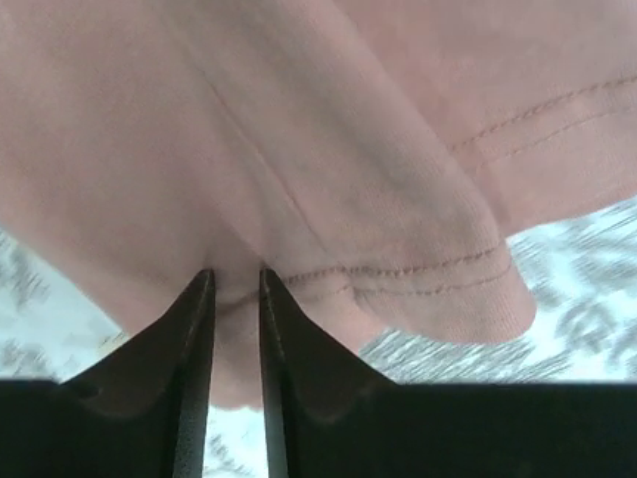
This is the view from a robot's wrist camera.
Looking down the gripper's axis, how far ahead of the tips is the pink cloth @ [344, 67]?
~1.6 cm
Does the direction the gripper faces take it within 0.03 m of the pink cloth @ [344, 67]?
No
